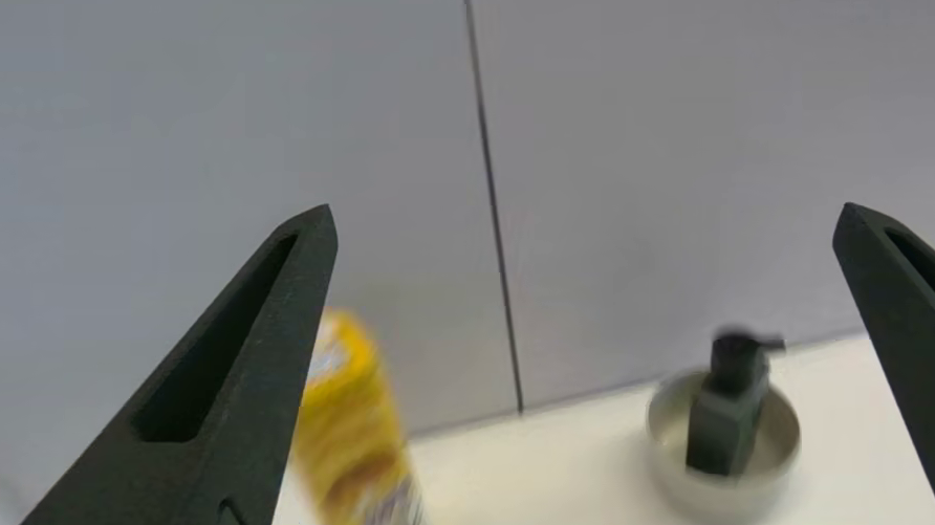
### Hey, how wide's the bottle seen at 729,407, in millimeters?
47 millimeters

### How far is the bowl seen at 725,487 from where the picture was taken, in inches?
19.0 inches.

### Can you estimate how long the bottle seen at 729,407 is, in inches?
Approximately 4.4 inches.

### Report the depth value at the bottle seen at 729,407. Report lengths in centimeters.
Depth: 46.0 centimeters.

